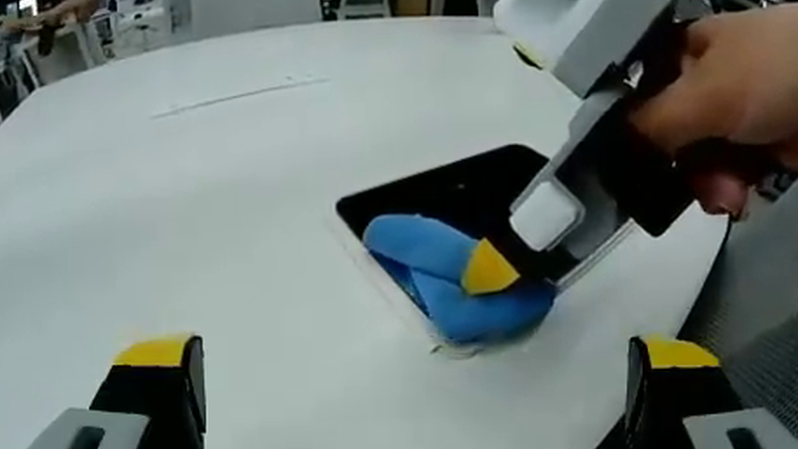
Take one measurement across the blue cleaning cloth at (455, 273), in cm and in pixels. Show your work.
Real size ≈ 5.3 cm
Endpoints: (429, 317), (474, 242)
Apparent size = √((474 - 429)² + (317 - 242)²) = 87 px
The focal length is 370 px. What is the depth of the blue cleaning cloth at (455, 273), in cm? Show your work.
Distance = focal length · real size / apparent size = 370 · 5.3 / 87 = 22.5 cm
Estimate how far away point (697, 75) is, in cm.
9.7
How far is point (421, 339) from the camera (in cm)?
20.9
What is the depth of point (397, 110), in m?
0.501
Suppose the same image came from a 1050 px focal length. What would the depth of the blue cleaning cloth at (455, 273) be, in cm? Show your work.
Distance = focal length · real size / apparent size = 1050 · 5.3 / 87 = 64.0 cm
